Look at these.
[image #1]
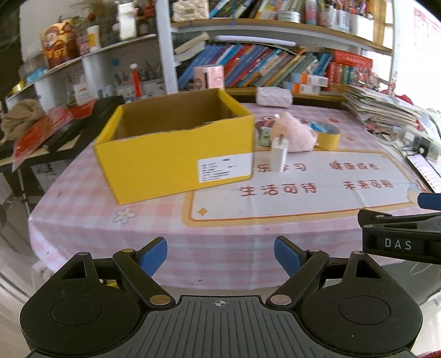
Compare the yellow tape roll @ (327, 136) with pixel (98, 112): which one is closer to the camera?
The yellow tape roll @ (327, 136).
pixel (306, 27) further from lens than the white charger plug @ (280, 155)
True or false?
True.
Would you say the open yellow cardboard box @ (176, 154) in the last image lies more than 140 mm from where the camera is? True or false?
True.
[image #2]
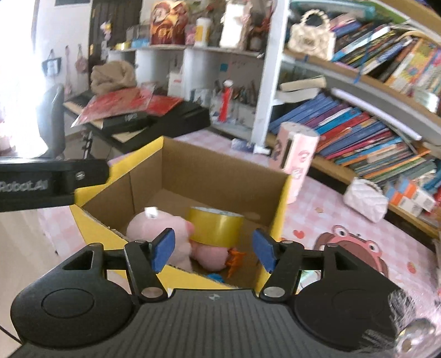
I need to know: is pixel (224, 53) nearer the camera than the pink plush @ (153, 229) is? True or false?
False.
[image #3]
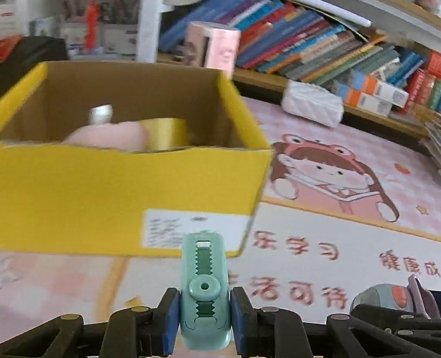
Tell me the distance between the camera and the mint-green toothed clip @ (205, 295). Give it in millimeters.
About 119 mm.
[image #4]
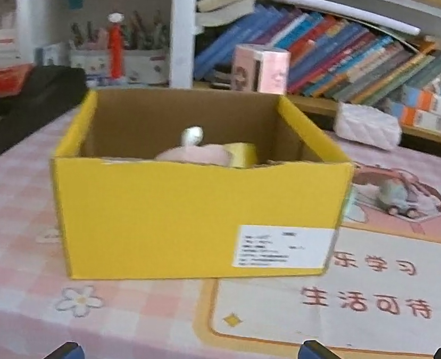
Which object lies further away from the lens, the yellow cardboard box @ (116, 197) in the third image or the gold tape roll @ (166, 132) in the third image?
The gold tape roll.
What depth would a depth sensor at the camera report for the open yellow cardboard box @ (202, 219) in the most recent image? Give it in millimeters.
About 313 mm.
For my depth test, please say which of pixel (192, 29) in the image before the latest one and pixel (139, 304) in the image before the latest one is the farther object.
Pixel (192, 29) in the image before the latest one.
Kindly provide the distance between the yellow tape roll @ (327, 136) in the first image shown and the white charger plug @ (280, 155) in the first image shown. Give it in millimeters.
About 161 mm.
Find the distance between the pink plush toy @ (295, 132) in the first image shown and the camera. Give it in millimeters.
About 380 mm.
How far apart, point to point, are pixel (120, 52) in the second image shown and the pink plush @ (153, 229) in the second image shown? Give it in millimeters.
About 1368 mm.
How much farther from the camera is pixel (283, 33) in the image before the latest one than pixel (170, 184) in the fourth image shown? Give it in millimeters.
392 mm.
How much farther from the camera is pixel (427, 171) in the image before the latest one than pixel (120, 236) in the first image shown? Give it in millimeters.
315 mm.
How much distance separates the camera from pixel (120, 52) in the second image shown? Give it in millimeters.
About 1063 mm.
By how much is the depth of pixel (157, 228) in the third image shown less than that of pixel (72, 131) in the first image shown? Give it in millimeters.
281 mm.
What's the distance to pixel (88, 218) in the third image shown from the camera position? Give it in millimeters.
About 241 mm.
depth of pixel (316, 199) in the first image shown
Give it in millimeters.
About 312 mm.
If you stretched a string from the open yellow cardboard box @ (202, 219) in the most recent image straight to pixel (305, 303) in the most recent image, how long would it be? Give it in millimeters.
About 117 mm.
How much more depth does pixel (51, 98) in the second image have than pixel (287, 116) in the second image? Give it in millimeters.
About 333 mm.
